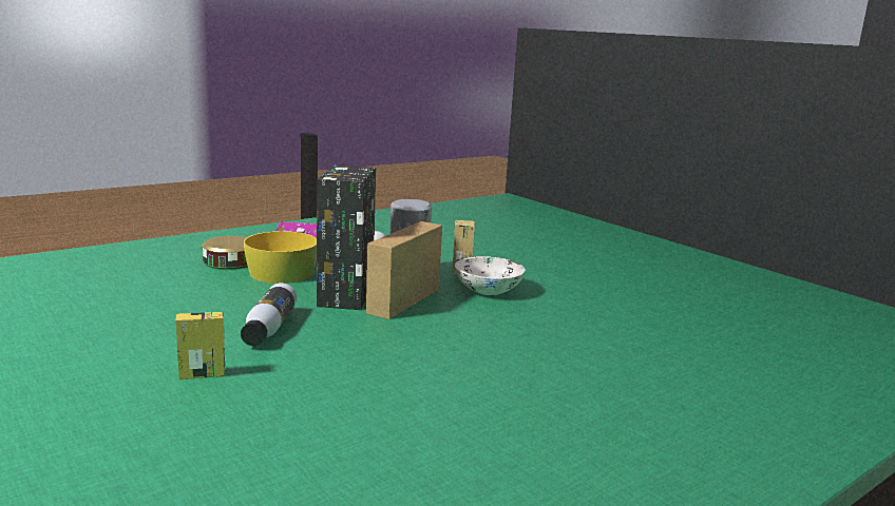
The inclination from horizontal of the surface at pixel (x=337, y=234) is 90 degrees.
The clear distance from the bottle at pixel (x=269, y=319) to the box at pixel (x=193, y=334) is 2.2 inches.
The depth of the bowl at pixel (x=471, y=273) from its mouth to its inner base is 1.4 inches.
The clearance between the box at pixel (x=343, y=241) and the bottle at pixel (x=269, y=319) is 1.3 inches.
